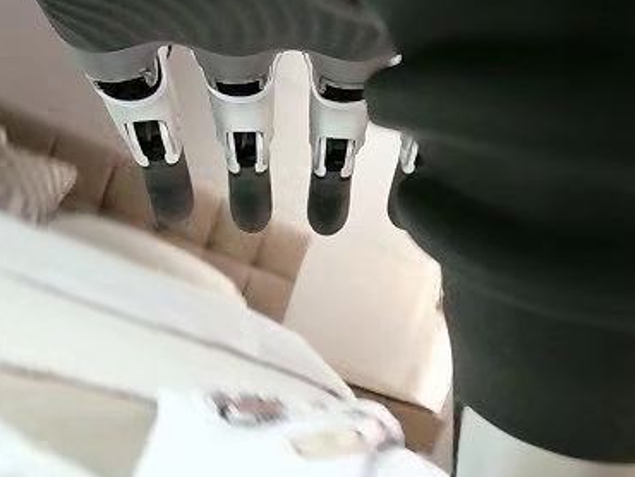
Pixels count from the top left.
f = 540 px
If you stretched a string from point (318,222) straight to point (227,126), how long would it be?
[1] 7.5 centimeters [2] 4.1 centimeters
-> 2
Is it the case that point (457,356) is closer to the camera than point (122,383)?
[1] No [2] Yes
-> 2
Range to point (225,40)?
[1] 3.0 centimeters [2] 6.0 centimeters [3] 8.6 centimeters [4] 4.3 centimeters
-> 3
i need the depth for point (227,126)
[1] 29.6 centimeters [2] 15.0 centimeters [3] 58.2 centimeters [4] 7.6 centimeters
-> 2
